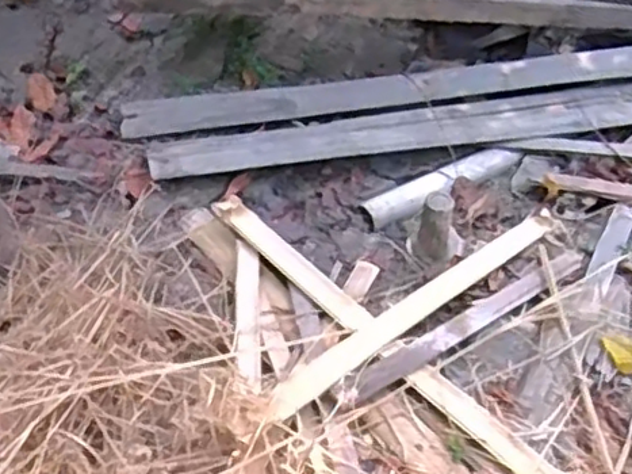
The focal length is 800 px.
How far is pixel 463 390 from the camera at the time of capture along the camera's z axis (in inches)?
35.75

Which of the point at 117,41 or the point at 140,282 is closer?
the point at 140,282

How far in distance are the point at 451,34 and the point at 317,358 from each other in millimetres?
773

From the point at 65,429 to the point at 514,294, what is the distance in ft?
1.809

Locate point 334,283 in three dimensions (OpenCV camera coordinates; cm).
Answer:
(2.4, 5.8, 99.6)

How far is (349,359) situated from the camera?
880 millimetres

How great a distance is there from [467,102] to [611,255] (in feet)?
1.113

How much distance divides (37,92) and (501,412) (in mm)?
843

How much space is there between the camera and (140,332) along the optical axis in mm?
912

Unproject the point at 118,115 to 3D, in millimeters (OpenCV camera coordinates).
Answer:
(-301, -185, 1213)

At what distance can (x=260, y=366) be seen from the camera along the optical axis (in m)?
0.902

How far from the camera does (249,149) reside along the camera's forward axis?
1.139 meters

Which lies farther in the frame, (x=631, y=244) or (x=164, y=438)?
(x=631, y=244)

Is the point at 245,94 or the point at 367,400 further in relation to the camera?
the point at 245,94

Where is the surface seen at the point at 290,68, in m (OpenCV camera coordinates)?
(-0.044, -0.286, 1.351)

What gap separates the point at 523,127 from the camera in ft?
4.010

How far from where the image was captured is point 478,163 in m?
1.185

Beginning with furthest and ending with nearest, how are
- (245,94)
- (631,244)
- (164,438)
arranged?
(245,94), (631,244), (164,438)

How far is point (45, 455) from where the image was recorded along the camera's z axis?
77.3cm

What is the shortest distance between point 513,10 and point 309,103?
371mm

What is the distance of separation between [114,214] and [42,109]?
0.974ft

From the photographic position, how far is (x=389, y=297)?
3.318 ft

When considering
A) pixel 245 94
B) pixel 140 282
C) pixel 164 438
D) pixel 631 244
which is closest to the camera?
pixel 164 438
